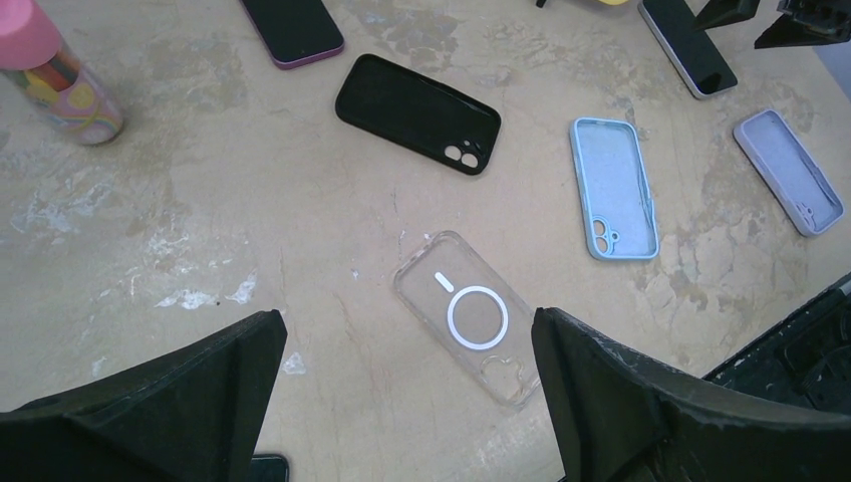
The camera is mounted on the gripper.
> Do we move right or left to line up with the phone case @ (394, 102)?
Looks like left.
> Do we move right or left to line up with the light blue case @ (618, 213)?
Looks like right.
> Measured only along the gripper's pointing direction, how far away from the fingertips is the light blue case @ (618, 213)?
The light blue case @ (618, 213) is 23.4cm ahead.
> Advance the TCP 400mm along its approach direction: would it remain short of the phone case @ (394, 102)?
No
